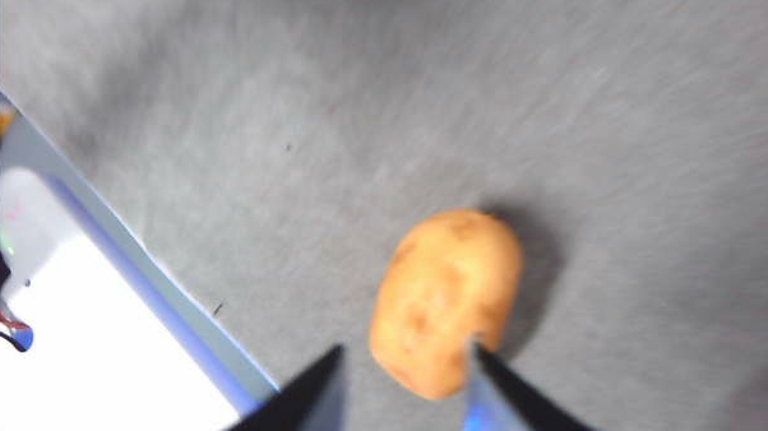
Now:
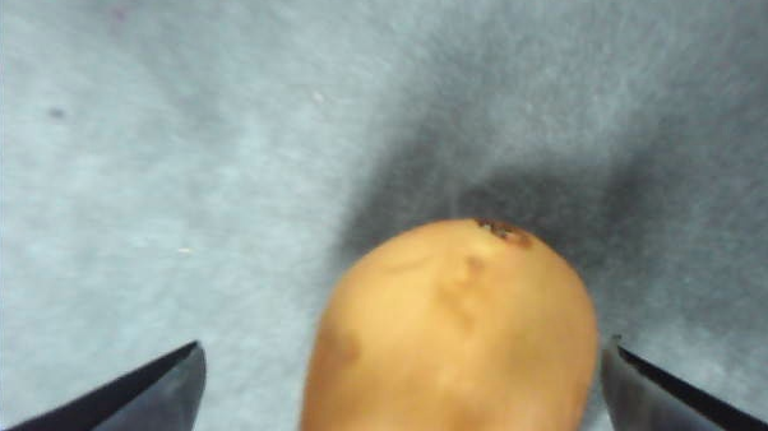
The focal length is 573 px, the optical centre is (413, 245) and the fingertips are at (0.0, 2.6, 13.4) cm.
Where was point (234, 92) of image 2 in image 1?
[378, 150]
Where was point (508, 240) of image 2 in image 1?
[486, 216]
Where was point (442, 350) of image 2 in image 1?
[449, 247]
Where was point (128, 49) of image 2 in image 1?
[332, 124]
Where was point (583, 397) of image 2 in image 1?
[508, 286]
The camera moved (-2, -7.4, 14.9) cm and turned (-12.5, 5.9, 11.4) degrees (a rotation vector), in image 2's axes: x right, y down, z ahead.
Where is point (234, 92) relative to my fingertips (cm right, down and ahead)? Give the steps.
Match in image 1: (378, 150)
Lens distortion: small
Without the rotation = (378, 150) rotated by (12.5, -5.9, -11.4) degrees = (282, 29)
Disparity in y = 29 - 92 = -63 px
Pixels from centre = 29 - 245 = -216 px
Depth = (focal length · move down - pixels from centre · move ahead) / disparity = (573 · (-7.4) - (-216) · 14.9) / (-63) = (-4240.2 - (-3218.4)) / (-63) = -1021.8 / (-63) = 16.2 cm
Right of the camera = (x - centre x) · depth / focal length = (234 - 413) · 16.2 / 573 = -5.1 cm
Down from the camera = (y - centre y) · depth / focal length = (92 - 245) · 16.2 / 573 = -4.3 cm
Offset = (right, down, depth) - fingertips = (-5.1, -4.3, 16.2) - (0.0, 2.6, 13.4) = (-5.1, -6.9, 2.8) cm
Between the fingers? no
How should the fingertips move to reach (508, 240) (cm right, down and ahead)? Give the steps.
Match in image 1: (486, 216)
Lens distortion: small
Without the rotation = (486, 216) rotated by (12.5, -5.9, -11.4) degrees = (408, 80)
Disparity in y = 80 - 240 = -160 px
Pixels from centre = 80 - 245 = -165 px
Depth = (focal length · move down - pixels from centre · move ahead) / disparity = (573 · (-7.4) - (-165) · 14.9) / (-160) = (-4240.2 - (-2458.5)) / (-160) = -1781.7 / (-160) = 11.1 cm
Right of the camera = (x - centre x) · depth / focal length = (508 - 413) · 11.1 / 573 = 1.8 cm
Down from the camera = (y - centre y) · depth / focal length = (240 - 245) · 11.1 / 573 = -0.1 cm
Offset = (right, down, depth) - fingertips = (1.8, -0.1, 11.1) - (0.0, 2.6, 13.4) = (1.8, -2.7, -2.3) cm
Between the fingers? no
